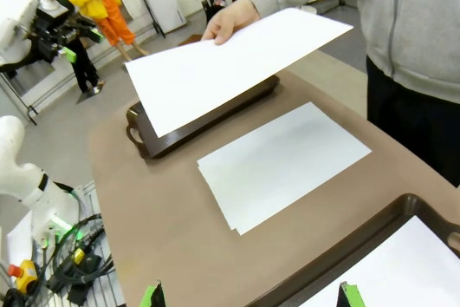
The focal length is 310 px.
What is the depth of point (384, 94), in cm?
70.4
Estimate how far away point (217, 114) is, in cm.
75.4
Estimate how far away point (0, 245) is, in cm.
89.8
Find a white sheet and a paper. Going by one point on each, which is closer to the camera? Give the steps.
White sheet: at (264, 170), depth ≈ 61.1 cm
Paper: at (184, 81), depth ≈ 43.0 cm
Comparison: 43.0 < 61.1
Closer: paper
